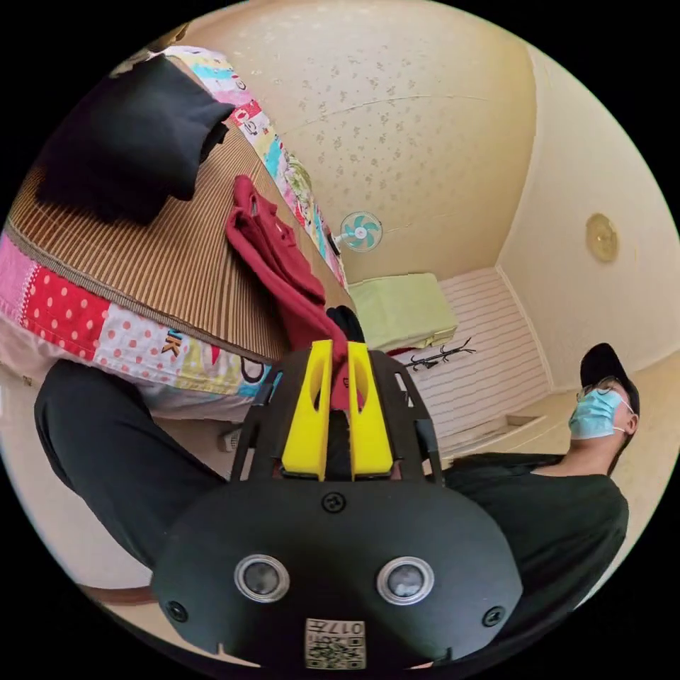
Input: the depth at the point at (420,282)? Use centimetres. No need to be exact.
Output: approximately 262 cm
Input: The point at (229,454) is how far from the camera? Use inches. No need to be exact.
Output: approximately 36 in
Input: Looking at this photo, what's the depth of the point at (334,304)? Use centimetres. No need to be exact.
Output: approximately 123 cm
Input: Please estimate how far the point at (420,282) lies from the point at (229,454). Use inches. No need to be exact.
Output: approximately 112 in
